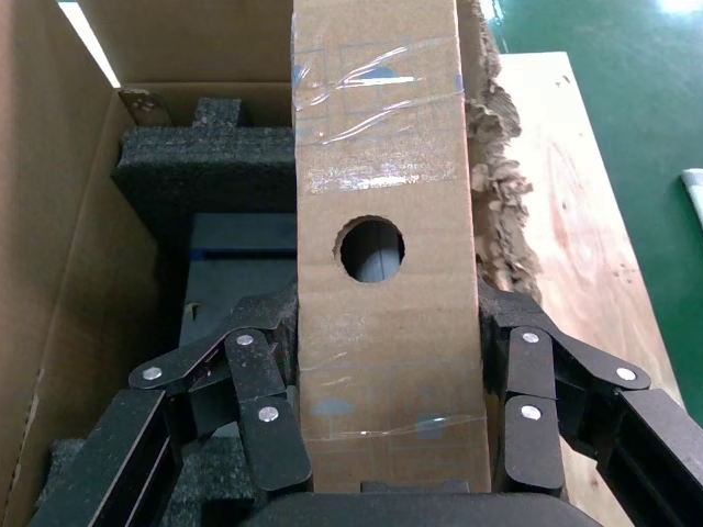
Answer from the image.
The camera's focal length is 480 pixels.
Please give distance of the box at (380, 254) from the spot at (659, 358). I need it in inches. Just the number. 49.5
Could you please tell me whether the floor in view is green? Yes, the floor is green.
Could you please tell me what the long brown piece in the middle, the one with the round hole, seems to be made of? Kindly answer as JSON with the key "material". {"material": "cardboard"}
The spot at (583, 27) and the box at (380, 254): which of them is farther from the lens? spot at (583, 27)
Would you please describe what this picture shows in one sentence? A black two-fingered gripper is positioned around a taped brown piece with a round hole, beside an open box holding dark foam, with a pale wooden surface and a green floor to the right.
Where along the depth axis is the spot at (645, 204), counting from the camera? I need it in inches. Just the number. 53.4
